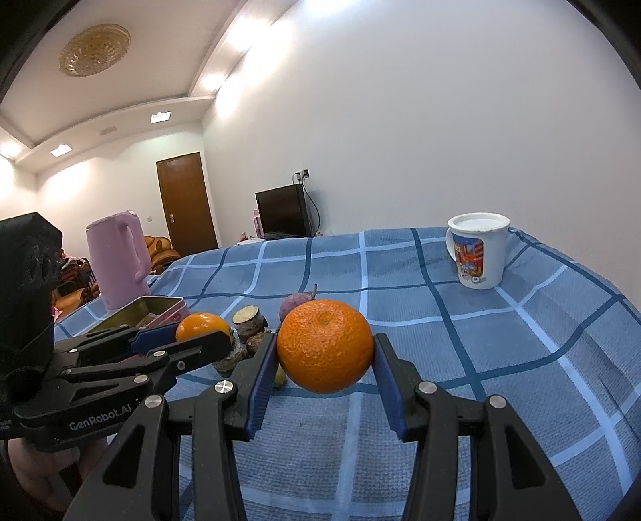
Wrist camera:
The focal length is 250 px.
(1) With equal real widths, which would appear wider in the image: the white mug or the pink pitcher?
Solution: the white mug
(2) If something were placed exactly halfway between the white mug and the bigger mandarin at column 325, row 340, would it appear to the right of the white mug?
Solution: no
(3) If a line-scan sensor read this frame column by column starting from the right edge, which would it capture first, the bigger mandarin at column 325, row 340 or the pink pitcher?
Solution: the bigger mandarin
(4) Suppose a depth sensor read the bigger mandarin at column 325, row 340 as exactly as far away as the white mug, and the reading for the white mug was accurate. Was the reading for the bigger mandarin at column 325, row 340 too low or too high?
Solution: too high
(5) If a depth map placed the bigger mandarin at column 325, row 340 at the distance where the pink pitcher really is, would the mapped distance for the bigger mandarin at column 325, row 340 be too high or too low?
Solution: too high
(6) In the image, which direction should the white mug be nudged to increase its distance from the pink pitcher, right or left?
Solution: right
